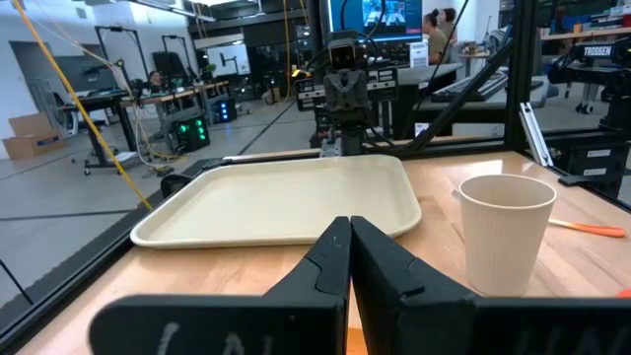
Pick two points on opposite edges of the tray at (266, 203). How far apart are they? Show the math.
Real size ≈ 45.8 cm
Edges: (151, 213), (413, 193)
Apparent size = sqrt((413 - 151)^2 + (213 - 193)^2) = 263 px
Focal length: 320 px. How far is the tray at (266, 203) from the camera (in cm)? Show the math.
Distance = focal length * real size / apparent size = 320 * 45.8 / 263 = 55.7 cm
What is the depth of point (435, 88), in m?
1.093
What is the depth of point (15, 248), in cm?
254.7
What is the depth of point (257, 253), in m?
0.448
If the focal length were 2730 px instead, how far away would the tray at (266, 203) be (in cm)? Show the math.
Distance = focal length * real size / apparent size = 2730 * 45.8 / 263 = 475.4 cm
